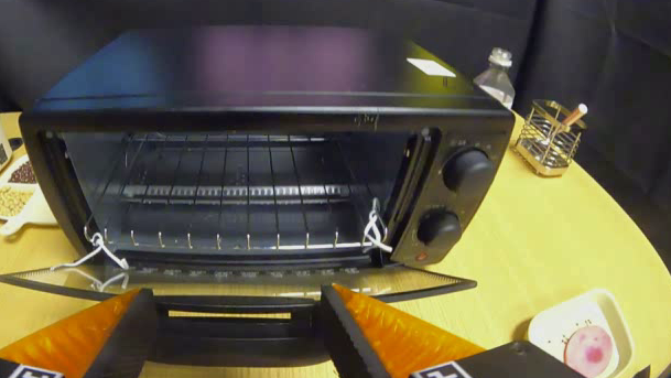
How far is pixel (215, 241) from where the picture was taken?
288 millimeters
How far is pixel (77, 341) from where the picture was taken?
82 millimeters
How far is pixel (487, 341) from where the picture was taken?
290 millimeters
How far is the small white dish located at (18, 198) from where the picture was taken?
287 millimeters
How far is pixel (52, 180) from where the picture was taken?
183 millimeters
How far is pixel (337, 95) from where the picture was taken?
207 millimeters
